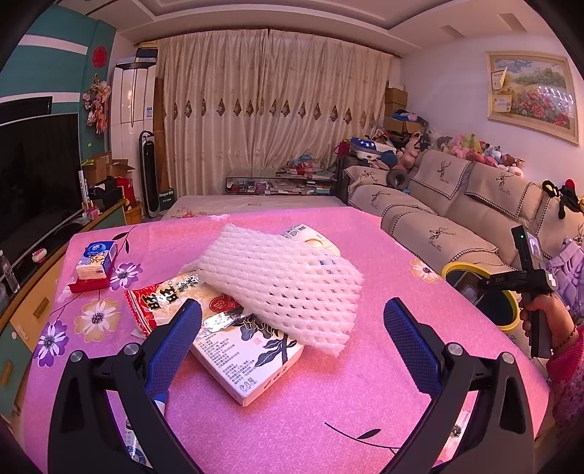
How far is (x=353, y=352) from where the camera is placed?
0.645 ft

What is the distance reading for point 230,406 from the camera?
139 mm

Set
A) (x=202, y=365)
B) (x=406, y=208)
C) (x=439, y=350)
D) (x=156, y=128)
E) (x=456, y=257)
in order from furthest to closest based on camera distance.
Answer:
(x=156, y=128) → (x=406, y=208) → (x=456, y=257) → (x=202, y=365) → (x=439, y=350)

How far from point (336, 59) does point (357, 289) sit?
10.057ft

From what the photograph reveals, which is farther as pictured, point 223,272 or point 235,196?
point 235,196

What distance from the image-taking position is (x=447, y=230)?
111.5 cm

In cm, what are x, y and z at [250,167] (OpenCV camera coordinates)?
(-49.9, -94.1, 275.6)

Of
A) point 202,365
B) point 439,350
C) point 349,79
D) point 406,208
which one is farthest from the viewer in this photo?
point 349,79

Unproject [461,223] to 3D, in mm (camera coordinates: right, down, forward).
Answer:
(1307, -133, 1343)

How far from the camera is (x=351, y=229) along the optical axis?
0.43 metres

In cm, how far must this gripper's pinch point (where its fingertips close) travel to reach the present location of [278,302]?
4.9

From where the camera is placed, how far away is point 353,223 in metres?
0.45

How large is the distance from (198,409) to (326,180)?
263.6cm

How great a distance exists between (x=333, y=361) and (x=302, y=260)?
10.1cm

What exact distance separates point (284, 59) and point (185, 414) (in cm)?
304.7

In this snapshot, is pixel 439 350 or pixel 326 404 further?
pixel 326 404

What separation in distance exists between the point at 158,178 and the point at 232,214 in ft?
7.89

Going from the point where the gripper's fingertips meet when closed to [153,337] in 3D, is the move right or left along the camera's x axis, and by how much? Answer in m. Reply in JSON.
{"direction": "left", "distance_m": 0.053}

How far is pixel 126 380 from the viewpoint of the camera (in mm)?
45

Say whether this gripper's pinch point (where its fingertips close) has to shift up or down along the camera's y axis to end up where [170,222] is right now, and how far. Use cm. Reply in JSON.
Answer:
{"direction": "up", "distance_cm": 6.8}

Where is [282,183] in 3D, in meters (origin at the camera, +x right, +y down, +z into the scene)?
(-0.082, -0.655, 2.536)

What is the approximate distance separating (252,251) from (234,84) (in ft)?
9.25

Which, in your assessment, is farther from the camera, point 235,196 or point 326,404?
point 235,196

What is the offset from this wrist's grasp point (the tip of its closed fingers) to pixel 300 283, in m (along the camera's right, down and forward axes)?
(0.009, 0.001, 0.055)

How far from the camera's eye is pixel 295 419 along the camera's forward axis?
134mm

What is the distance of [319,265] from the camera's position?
0.20 m

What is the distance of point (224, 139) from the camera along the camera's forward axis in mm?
2511
